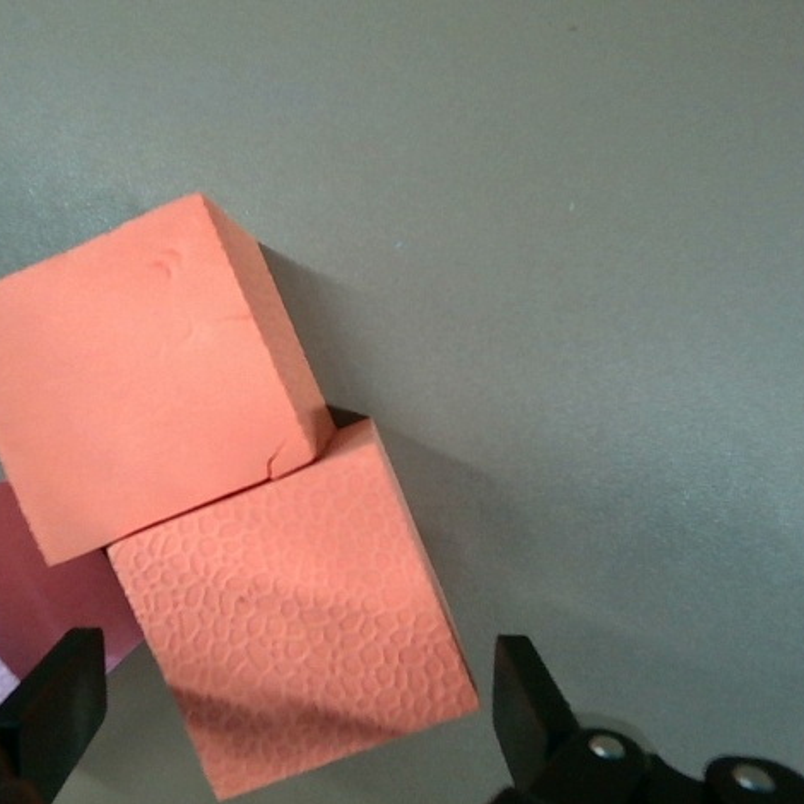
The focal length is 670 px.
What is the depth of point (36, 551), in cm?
16.8
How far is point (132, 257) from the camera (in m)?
0.131
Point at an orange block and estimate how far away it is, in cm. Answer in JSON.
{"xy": [289, 606], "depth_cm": 13.3}
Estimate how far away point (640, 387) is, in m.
0.186
